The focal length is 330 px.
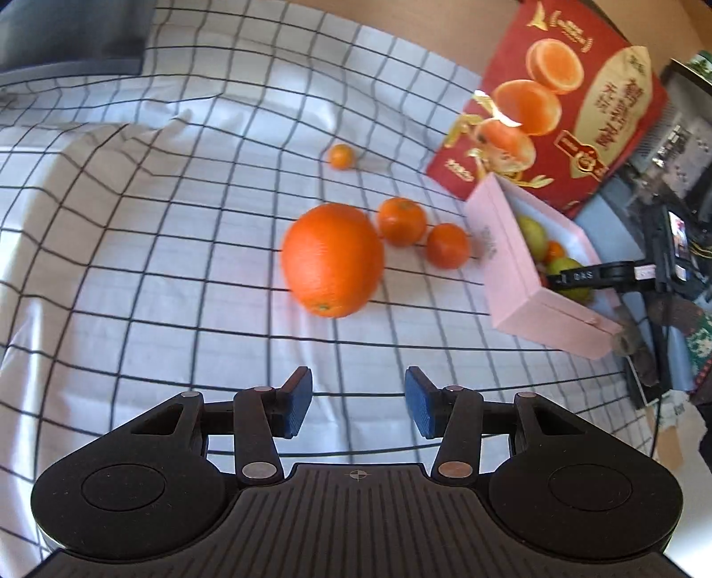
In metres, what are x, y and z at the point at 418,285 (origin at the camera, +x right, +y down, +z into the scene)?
(0.057, -0.007, 0.298)

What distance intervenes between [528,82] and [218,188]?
0.372 metres

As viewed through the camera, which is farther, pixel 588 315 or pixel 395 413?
pixel 588 315

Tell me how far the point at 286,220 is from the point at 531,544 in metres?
0.284

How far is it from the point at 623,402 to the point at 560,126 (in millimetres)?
376

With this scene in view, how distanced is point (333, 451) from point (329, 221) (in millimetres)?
141

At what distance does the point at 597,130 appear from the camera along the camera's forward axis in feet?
1.040

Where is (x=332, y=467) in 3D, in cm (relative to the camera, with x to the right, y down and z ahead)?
(-0.5, 3.6, 6.1)

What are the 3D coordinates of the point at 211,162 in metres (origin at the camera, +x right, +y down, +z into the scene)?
(-0.147, -0.132, 0.297)

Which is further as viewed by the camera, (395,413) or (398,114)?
(398,114)

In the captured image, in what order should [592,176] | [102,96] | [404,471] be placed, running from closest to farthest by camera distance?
[404,471], [102,96], [592,176]

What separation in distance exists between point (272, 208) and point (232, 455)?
0.212 meters

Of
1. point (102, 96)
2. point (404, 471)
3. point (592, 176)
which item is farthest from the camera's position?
point (592, 176)

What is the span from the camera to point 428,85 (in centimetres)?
38.2

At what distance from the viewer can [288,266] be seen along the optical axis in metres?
0.209

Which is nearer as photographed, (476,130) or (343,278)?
(343,278)

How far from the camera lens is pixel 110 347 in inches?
6.41

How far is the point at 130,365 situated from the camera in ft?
0.536

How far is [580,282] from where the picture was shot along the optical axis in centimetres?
28.6

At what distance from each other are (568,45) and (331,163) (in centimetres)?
34.1

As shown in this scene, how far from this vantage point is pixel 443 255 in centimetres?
30.9

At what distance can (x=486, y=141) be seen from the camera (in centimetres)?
37.4

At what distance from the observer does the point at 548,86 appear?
296 millimetres
